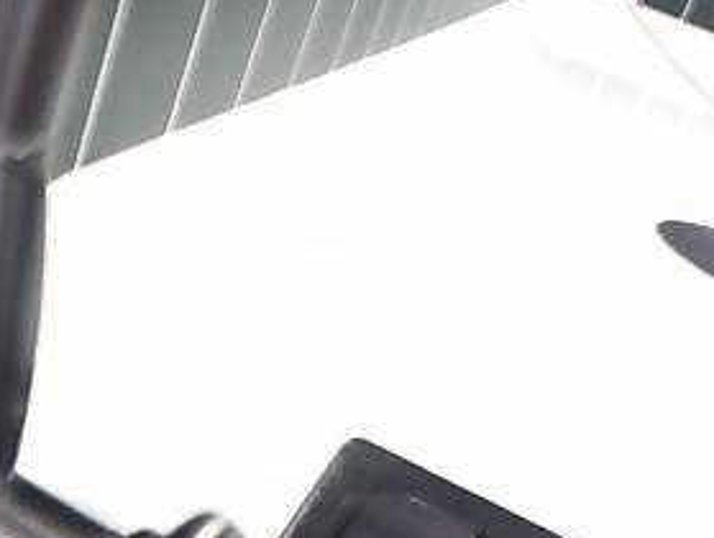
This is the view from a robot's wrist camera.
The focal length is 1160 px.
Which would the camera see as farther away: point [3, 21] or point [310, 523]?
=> Point [310, 523] is further.
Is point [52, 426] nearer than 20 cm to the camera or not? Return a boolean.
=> False
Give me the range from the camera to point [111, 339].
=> About 41.6 cm.
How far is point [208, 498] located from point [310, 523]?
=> ~3.2 cm
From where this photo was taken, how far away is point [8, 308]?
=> Estimated at 16.0 cm.
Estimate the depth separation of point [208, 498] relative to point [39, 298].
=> Looks like 18.0 cm.
